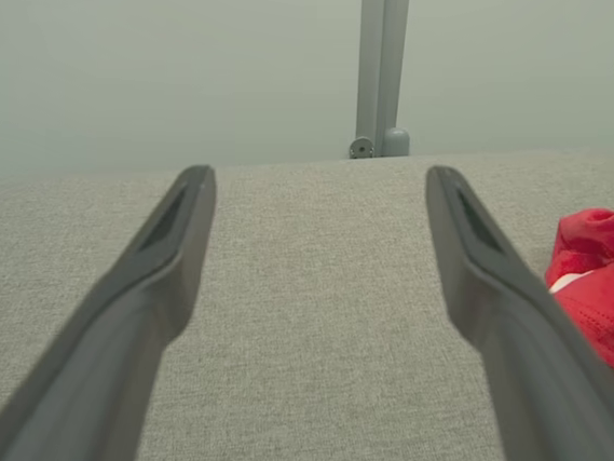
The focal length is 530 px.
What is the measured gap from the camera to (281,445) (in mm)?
250

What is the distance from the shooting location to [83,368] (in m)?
0.07

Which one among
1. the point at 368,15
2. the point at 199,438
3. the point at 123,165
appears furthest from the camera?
the point at 123,165

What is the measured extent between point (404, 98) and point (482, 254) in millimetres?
732

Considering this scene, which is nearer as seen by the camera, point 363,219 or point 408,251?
point 408,251

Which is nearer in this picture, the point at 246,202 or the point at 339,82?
the point at 246,202

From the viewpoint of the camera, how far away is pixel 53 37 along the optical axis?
64.6 centimetres

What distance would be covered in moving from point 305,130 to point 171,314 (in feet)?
2.31

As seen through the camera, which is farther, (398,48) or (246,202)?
(398,48)

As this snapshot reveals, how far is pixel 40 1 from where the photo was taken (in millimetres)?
619

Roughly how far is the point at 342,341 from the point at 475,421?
7.5cm

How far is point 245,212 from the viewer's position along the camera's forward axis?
1.308ft

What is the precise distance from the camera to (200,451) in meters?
0.25

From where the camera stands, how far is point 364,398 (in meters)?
0.27

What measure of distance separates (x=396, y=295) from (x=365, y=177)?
0.15 metres

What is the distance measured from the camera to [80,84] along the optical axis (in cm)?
68.6

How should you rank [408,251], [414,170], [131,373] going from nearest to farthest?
[131,373]
[408,251]
[414,170]

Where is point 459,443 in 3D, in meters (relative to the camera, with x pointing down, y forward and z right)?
(0.095, 0.251, 0.069)

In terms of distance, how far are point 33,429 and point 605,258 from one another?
0.31m

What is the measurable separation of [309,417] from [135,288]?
201mm

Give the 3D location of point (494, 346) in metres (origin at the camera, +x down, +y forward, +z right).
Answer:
(0.016, 0.078, 0.027)

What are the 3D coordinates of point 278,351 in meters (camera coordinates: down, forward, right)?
(0.063, 0.290, -0.014)

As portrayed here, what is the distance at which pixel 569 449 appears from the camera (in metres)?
0.06
